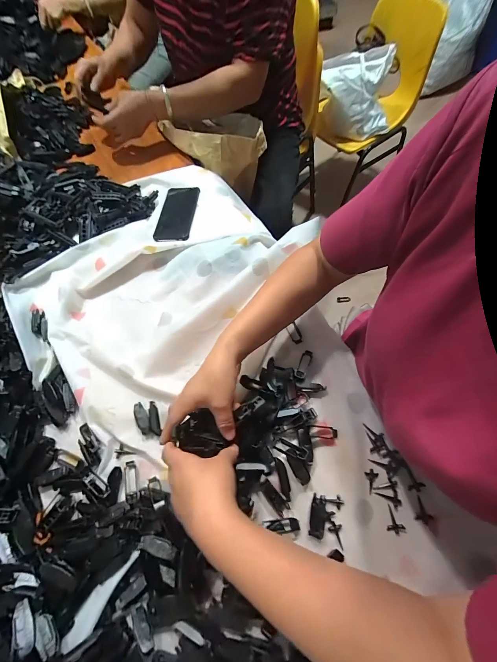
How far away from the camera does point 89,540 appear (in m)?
0.35

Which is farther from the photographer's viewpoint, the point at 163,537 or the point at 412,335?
the point at 163,537

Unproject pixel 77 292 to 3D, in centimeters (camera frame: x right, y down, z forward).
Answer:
(-32.7, -7.3, 51.9)

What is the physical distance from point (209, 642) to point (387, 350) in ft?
1.27

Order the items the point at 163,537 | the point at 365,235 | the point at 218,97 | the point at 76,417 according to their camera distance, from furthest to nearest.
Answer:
1. the point at 218,97
2. the point at 76,417
3. the point at 163,537
4. the point at 365,235

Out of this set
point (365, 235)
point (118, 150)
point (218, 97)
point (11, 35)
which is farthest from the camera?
point (11, 35)

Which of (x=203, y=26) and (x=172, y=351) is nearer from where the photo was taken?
(x=172, y=351)

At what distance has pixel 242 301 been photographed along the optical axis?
18.90 inches

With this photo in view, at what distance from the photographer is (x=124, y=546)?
0.35 m

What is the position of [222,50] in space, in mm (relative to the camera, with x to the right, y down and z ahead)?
(-60, -644, 624)

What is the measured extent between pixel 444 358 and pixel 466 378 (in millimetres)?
22

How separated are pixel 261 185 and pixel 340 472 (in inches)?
28.26

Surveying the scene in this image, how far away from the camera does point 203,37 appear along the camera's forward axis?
23.98 inches

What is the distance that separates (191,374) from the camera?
46.2 centimetres

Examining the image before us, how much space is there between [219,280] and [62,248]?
0.36 meters

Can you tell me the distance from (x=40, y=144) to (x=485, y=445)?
3.332 ft

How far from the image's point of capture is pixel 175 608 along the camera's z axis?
0.33 m

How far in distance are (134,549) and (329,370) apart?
0.36 metres

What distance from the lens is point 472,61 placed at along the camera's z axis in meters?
1.34

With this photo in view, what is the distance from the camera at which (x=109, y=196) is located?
0.59 meters

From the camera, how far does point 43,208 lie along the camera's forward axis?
586 mm

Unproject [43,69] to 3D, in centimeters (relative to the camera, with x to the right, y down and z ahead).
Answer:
(-66.8, -85.1, 88.4)

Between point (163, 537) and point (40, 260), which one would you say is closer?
point (163, 537)
